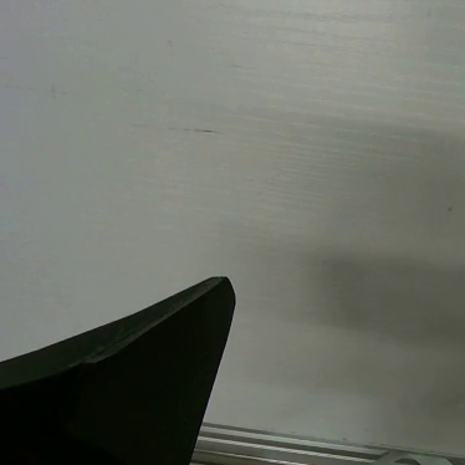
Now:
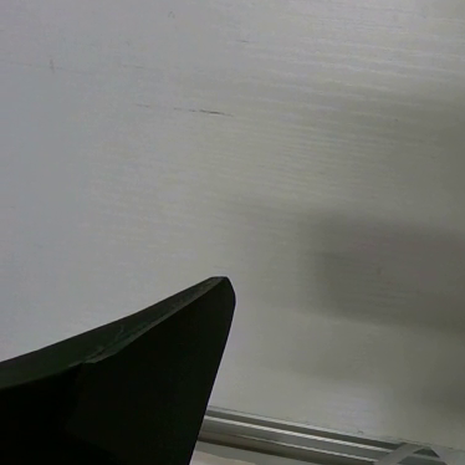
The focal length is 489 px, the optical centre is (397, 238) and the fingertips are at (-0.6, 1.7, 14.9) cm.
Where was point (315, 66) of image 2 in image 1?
[301, 88]
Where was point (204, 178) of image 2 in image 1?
[197, 192]
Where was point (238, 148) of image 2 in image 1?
[229, 164]
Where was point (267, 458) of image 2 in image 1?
out of view
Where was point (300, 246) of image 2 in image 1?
[290, 257]
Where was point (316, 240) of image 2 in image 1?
[306, 251]
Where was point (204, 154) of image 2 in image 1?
[197, 170]
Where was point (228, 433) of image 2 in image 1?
[211, 451]
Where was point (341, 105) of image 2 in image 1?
[326, 123]
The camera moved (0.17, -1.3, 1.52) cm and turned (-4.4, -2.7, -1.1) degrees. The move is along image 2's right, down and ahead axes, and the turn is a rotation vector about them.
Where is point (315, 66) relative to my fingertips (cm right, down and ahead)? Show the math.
Same point in image 1: (301, 88)
Lens distortion: small
Corrected for the turn = (301, 88) rotated by (4.4, 2.7, 1.1) degrees = (326, 46)
Parallax in y = 46 − 66 = -20 px
Pixels from centre = 46 − 238 = -192 px
Depth = (focal length × move down − pixels from centre × move ahead) ÷ parallax = (489 × (-1.3) − (-192) × 1.52) ÷ (-20) = (-635.7 − (-291.84)) ÷ (-20) = -343.86 ÷ (-20) = 17.2 cm
Right of the camera = (x − centre x) × depth ÷ focal length = (315 − 397) × 17.2 ÷ 489 = -2.9 cm
Down from the camera = (y − centre y) × depth ÷ focal length = (66 − 238) × 17.2 ÷ 489 = -6.0 cm
Offset = (right, down, depth) − fingertips = (-2.9, -6.0, 17.2) − (-0.6, 1.7, 14.9) = (-2.3, -7.7, 2.3) cm
Between the fingers? no
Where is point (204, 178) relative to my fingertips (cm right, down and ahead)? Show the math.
Same point in image 1: (197, 192)
Lens distortion: small
Corrected for the turn = (197, 192) rotated by (4.4, 2.7, 1.1) degrees = (223, 151)
Parallax in y = 151 − 178 = -27 px
Pixels from centre = 151 − 238 = -87 px
Depth = (focal length × move down − pixels from centre × move ahead) ÷ parallax = (489 × (-1.3) − (-87) × 1.52) ÷ (-27) = (-635.7 − (-132.24)) ÷ (-27) = -503.46 ÷ (-27) = 18.6 cm
Right of the camera = (x − centre x) × depth ÷ focal length = (204 − 397) × 18.6 ÷ 489 = -7.3 cm
Down from the camera = (y − centre y) × depth ÷ focal length = (178 − 238) × 18.6 ÷ 489 = -2.3 cm
Offset = (right, down, depth) − fingertips = (-7.3, -2.3, 18.6) − (-0.6, 1.7, 14.9) = (-6.7, -4.0, 3.7) cm
Between the fingers? no
